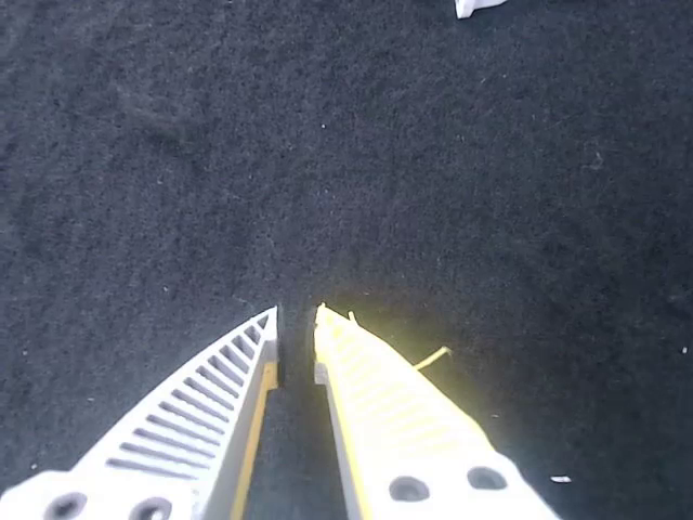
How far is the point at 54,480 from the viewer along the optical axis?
7.0 cm

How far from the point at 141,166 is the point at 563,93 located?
131mm

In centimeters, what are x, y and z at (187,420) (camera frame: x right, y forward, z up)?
(-2.6, 8.8, -3.0)

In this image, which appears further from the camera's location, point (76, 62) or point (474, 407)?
point (76, 62)

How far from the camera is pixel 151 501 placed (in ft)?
0.219

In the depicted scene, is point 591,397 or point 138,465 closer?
point 138,465

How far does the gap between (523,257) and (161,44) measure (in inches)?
5.24

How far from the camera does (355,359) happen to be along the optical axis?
0.107 metres

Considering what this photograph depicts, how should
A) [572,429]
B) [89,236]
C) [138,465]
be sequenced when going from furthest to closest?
[89,236] > [572,429] > [138,465]

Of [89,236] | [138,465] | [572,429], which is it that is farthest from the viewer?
[89,236]

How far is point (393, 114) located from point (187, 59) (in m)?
0.070

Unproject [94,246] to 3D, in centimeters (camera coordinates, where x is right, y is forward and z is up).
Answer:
(-7.2, 14.9, 0.2)

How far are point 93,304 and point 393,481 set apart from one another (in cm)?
10.9

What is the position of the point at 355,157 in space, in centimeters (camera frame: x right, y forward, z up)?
(0.7, 14.9, 2.9)

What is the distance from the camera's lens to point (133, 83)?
0.529ft

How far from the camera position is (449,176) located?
14.6 centimetres

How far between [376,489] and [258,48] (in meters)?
0.139

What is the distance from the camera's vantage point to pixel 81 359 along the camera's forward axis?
14.1cm

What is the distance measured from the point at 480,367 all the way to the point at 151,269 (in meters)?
0.098

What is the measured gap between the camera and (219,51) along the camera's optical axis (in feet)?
0.531

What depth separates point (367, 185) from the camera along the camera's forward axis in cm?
14.7

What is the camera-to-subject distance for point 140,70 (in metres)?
0.162

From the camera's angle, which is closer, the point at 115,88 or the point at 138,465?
the point at 138,465
